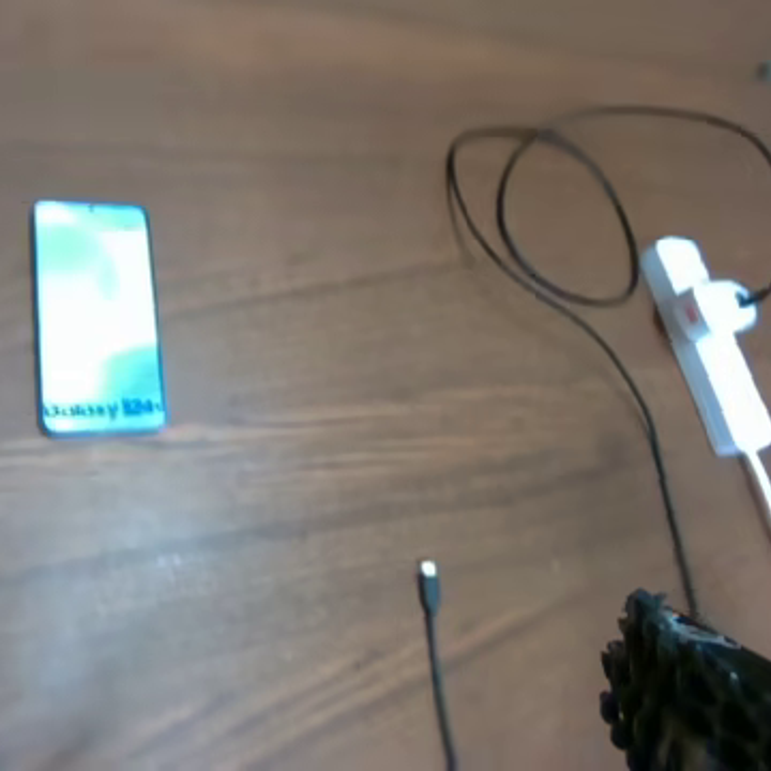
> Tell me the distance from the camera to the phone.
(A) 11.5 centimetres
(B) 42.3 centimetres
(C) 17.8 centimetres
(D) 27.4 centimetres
B
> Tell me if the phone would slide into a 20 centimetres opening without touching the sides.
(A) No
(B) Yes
B
